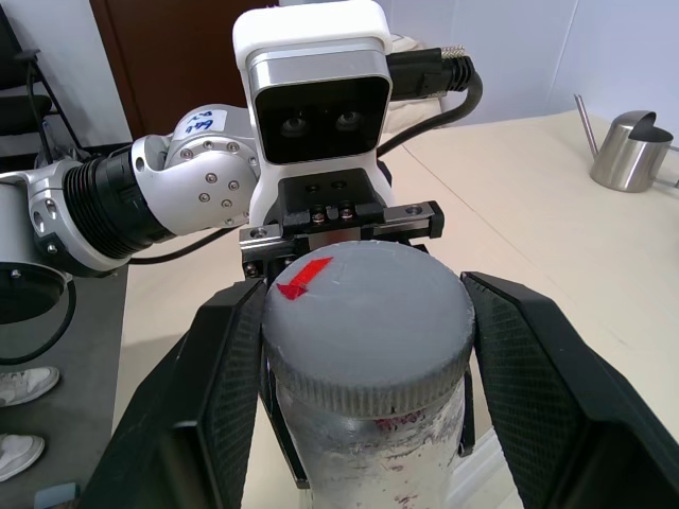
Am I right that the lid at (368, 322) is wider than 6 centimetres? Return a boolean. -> False
